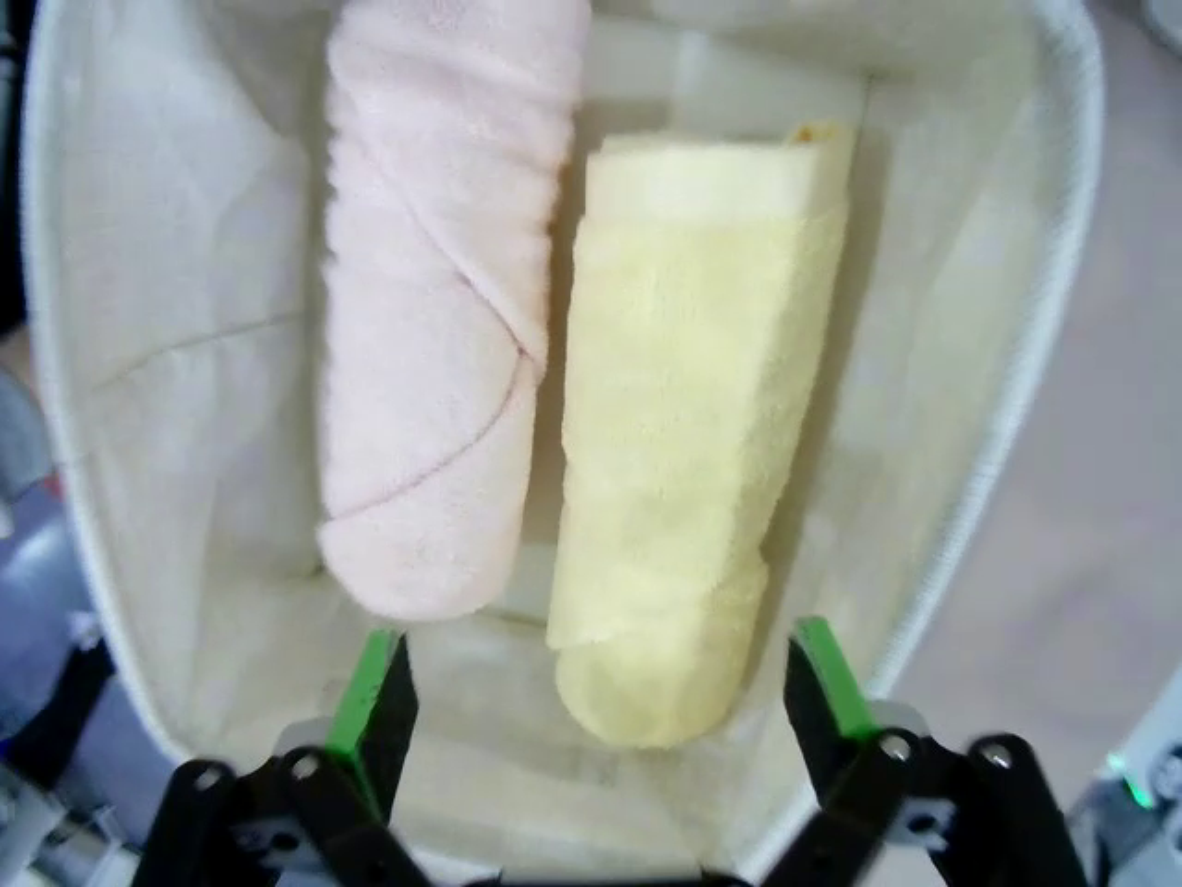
For a 1.3 inches opening, is the light yellow towel narrow enough?
A. Yes B. No
B
camera to the light yellow towel distance pls
A. 3.4 inches B. 11.6 inches C. 6.3 inches
C
need distance the light yellow towel seen at (708, 248) to the pale pink terry-cloth roll seen at (453, 93)
A. 0.7 inches B. 1.5 inches C. 6.3 inches D. 3.1 inches
D
Find the distance between the pale pink terry-cloth roll and the camera.
A. 13.3 inches B. 6.1 inches
B
